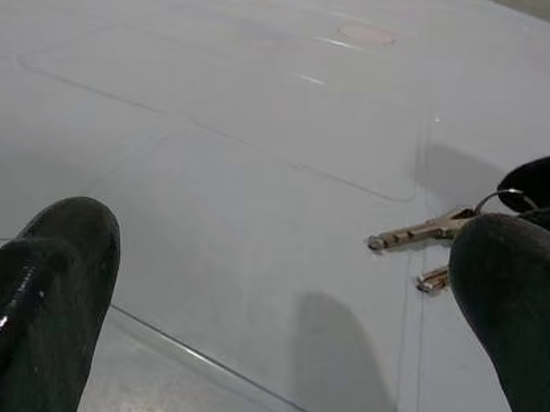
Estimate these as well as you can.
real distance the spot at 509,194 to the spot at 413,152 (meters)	0.068
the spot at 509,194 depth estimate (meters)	0.198
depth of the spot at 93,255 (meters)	0.087
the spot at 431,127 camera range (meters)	0.294
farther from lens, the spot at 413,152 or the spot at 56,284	spot at 413,152
